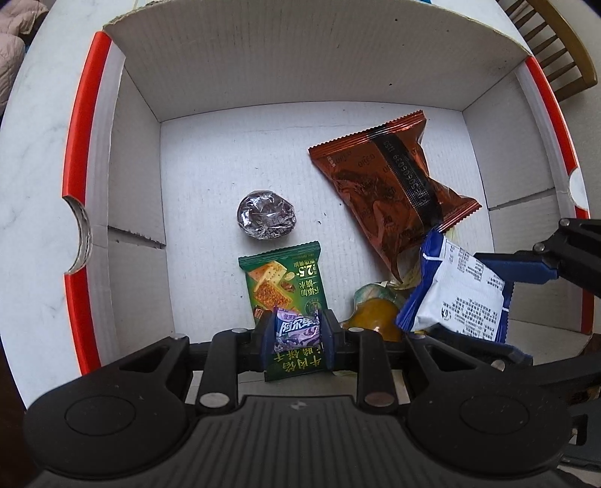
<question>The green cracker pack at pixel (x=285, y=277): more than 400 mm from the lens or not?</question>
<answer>No.</answer>
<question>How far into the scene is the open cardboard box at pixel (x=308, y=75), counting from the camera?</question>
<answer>164 mm.</answer>
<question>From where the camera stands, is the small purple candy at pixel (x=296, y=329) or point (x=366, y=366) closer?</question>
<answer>Point (x=366, y=366).</answer>
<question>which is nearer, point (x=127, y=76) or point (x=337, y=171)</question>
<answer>Point (x=127, y=76).</answer>
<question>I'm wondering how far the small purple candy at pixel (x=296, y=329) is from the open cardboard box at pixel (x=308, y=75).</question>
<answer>168 mm.</answer>
